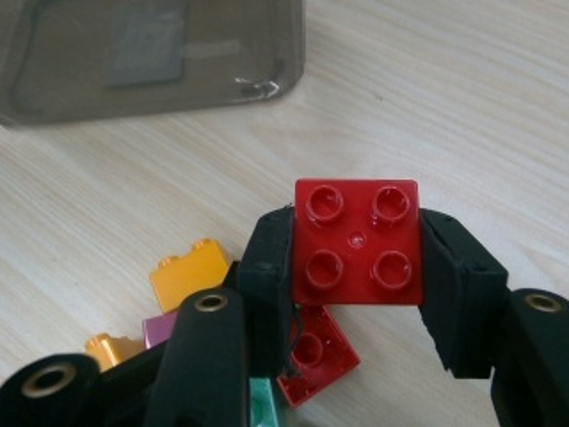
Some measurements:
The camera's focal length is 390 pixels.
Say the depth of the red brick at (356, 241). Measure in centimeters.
9.2
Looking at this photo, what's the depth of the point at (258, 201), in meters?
0.209
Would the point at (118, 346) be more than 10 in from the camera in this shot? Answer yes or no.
no
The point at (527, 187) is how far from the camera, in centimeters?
19.0
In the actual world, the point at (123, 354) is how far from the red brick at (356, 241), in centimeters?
11.8
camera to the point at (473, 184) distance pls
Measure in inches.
7.7
